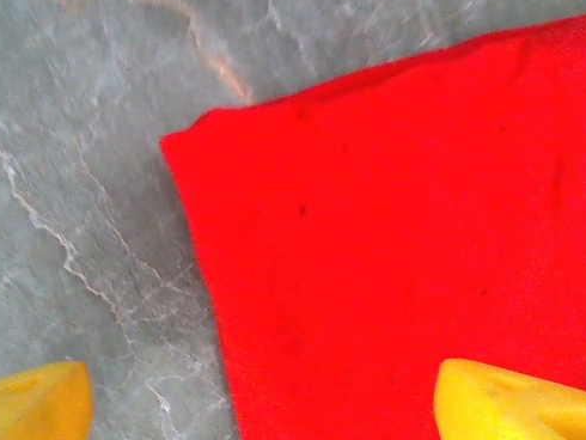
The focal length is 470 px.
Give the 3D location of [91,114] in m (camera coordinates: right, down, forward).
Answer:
(-0.070, -0.037, 0.156)

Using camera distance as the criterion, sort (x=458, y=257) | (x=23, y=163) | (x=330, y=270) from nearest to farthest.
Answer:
(x=23, y=163), (x=330, y=270), (x=458, y=257)

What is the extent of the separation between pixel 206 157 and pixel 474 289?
125 mm

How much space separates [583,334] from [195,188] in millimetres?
189

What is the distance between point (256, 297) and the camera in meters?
0.166

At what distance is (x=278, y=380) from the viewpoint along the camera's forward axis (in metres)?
0.171

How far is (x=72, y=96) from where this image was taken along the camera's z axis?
154mm

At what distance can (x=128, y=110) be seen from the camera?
0.525ft

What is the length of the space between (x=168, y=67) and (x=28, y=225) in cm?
7.3

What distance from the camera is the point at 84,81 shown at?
6.09 inches

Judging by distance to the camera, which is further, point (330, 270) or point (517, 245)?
point (517, 245)

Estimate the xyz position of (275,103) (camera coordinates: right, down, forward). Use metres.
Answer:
(-0.006, -0.043, 0.170)

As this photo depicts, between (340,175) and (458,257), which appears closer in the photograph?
(340,175)

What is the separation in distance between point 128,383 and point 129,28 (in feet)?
0.414

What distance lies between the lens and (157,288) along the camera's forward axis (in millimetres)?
166

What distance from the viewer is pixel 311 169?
0.565 ft

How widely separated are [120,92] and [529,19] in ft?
0.602

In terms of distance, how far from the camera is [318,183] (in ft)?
0.570

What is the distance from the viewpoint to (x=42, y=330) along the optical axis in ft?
0.505

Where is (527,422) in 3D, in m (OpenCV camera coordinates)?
(0.033, 0.029, 0.069)

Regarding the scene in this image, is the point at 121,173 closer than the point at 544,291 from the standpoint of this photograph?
Yes

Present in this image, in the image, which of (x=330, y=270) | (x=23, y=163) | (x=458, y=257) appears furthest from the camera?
(x=458, y=257)

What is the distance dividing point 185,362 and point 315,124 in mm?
100
